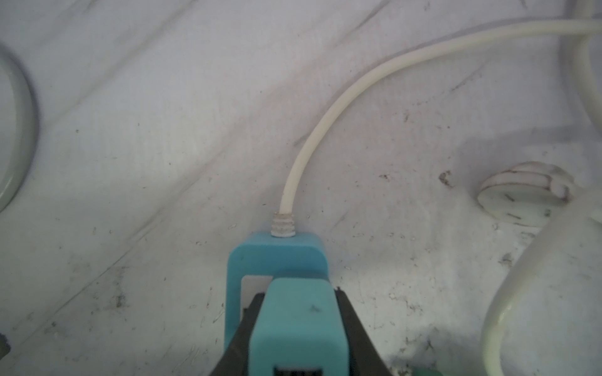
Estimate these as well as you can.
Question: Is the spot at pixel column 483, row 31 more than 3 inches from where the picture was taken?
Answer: yes

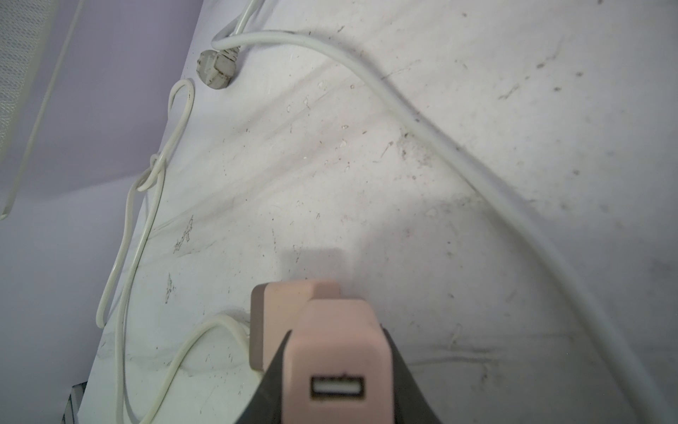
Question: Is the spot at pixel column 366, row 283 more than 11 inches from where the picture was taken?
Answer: no

